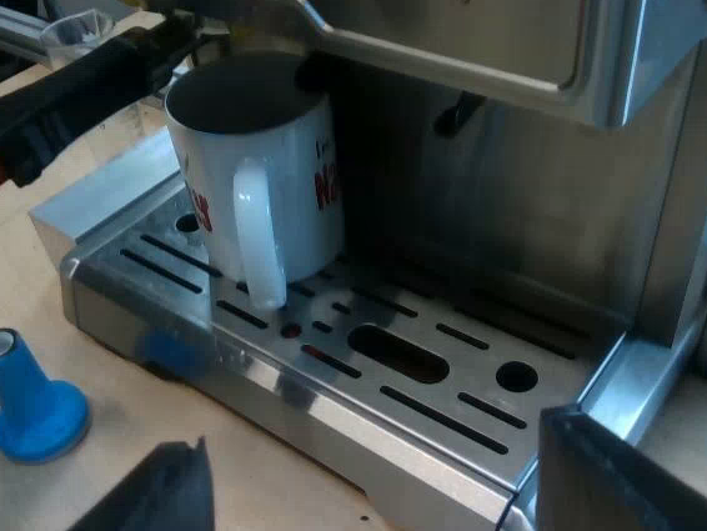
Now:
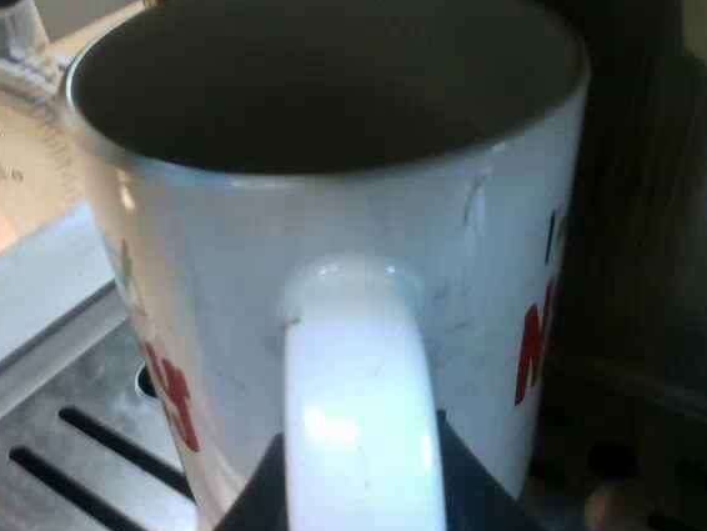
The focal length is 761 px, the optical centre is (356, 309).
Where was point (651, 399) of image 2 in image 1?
[395, 235]
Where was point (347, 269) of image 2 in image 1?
[253, 161]
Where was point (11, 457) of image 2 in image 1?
[121, 253]
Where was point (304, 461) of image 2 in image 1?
[237, 205]
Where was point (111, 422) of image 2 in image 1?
[164, 241]
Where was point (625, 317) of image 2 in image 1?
[382, 198]
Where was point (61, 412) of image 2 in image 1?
[141, 236]
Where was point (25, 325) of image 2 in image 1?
[116, 202]
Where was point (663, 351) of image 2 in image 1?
[397, 213]
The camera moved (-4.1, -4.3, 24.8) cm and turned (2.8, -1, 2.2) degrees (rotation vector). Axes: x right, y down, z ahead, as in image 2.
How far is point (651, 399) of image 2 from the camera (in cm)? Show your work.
Same point in image 1: (395, 235)
Lens distortion: small
Corrected for the turn = (395, 235) rotated by (-2.8, 1, -2.2) degrees = (406, 271)
Shift in x = 406 - 651 = -245 px
Pixels from centre = 406 - 356 = 50 px
Depth = (focal length · move right - pixels from centre · move ahead) / shift = (761 · (-4.1) - 50 · 24.8) / (-245) = (-3120.1 - 1240) / (-245) = -4360.1 / (-245) = 17.8 cm
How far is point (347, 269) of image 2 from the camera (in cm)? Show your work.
Same point in image 1: (253, 161)
Lens distortion: small
Corrected for the turn = (253, 161) rotated by (-2.8, 1, -2.2) degrees = (262, 203)
Shift in x = 262 - 347 = -85 px
Pixels from centre = 262 - 356 = -94 px
Depth = (focal length · move right - pixels from centre · move ahead) / shift = (761 · (-4.1) - (-94) · 24.8) / (-85) = (-3120.1 - (-2331.2)) / (-85) = -788.9 / (-85) = 9.3 cm
